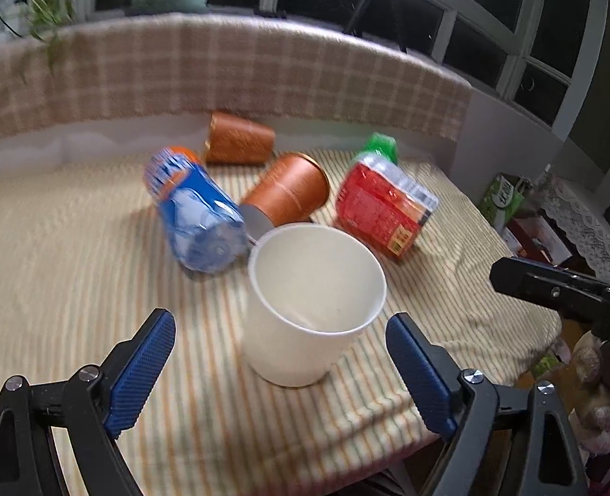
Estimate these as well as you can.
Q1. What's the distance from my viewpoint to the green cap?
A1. 40.4 cm

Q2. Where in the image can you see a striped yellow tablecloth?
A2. (39, 268)

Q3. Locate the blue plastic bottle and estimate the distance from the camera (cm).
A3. (193, 214), 20.9 cm

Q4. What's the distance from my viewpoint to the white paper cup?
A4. 20.6 cm

